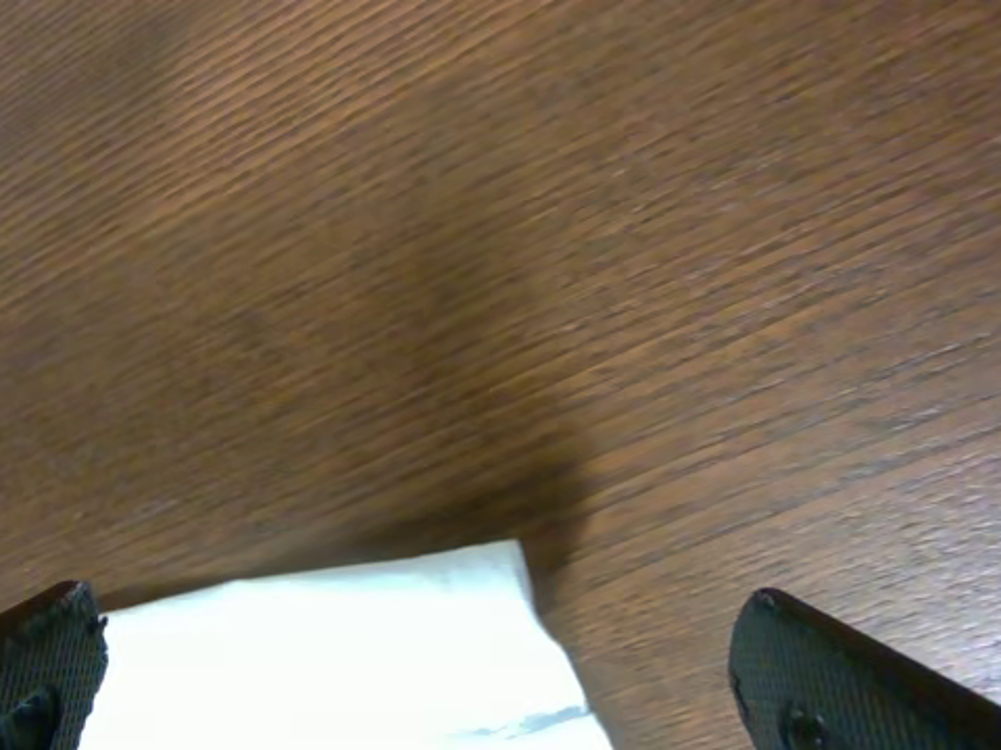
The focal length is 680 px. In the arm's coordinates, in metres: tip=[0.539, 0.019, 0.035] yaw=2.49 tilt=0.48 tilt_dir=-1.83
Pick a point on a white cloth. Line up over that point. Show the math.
White cloth: at (384, 655)
Going straight down, the gripper lands at: (458, 550)
Gap right in the picture: about -0.015 m
Gap up in the picture: about -0.023 m
Picture right, in the arm's axes = (cos(yaw), sin(yaw)) = (cos(2.49), sin(2.49)) = (-0.795, 0.606)
Picture up, in the arm's axes = (-sin(yaw), cos(yaw)) = (-0.606, -0.795)
Move = gap right * picture right + gap up * picture up = -0.015 * (-0.795, 0.606) + (-0.023) * (-0.606, -0.795) = (0.026, 0.009) m
Goal = tip + move = (0.539, 0.019) + (0.026, 0.009) = (0.565, 0.028) m
Distance to move = sqrt(0.026^2 + 0.009^2) = 0.028 m
Lined up before moving (within 0.02 m)? 0.028 >= 0.02, so no
